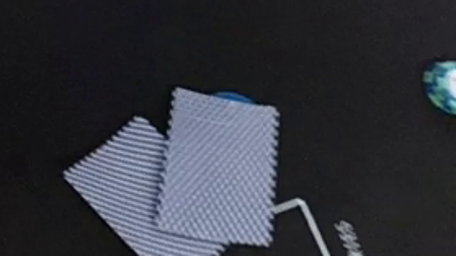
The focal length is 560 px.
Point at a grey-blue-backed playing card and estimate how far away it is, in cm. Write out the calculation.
Position in the image: (221, 160)
Edges: (166, 161), (274, 173)
Size in the image = √((274 - 166)² + (173 - 161)²) = 109 px
Physical size ≈ 6.2 cm
Depth = focal length × physical size / size in the image = 560 × 6.2 / 109 = 31.9 cm
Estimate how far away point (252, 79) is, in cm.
34.6
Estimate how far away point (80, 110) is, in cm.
30.6
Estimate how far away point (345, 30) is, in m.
0.385
